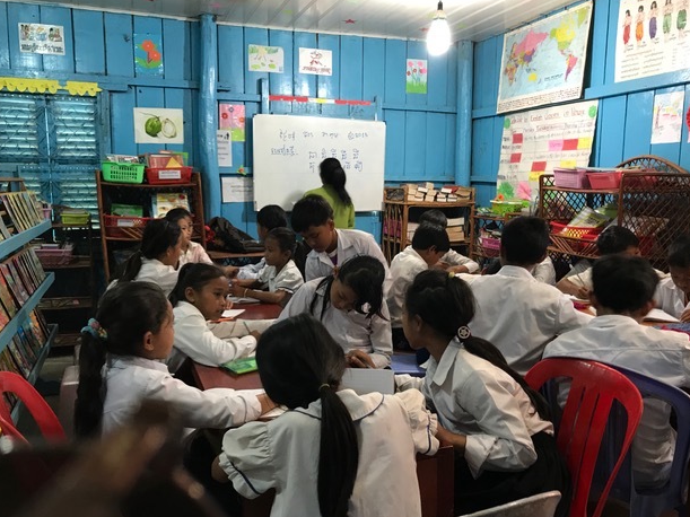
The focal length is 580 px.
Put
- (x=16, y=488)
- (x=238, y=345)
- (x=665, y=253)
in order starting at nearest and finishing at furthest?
1. (x=16, y=488)
2. (x=238, y=345)
3. (x=665, y=253)

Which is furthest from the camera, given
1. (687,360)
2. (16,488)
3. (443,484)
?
(687,360)

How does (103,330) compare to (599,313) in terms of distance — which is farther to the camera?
(599,313)

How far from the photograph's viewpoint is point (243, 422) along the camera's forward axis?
1.53 metres

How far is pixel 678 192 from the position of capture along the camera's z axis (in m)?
3.42

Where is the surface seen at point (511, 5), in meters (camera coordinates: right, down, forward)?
(1.23, -1.89, 4.36)

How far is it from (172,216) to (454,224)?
2.65 m

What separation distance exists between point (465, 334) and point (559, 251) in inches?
100

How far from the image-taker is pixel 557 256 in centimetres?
410

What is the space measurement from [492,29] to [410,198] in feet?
5.28

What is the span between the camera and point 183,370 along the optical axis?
2.13 meters

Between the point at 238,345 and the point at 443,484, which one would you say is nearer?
the point at 443,484

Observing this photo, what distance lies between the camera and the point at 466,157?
18.2 ft

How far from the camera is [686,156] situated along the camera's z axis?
3.53 meters

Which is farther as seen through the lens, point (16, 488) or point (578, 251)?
point (578, 251)

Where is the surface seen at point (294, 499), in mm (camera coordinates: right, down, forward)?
(-97, 458, 1106)

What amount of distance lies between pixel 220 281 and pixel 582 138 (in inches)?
125

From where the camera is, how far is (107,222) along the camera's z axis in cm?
431

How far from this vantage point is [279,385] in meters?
1.18

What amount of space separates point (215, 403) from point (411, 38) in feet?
15.3

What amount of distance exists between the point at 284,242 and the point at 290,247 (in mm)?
62

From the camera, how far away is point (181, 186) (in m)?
4.53

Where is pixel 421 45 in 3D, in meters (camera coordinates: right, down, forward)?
(0.71, -1.97, 5.43)
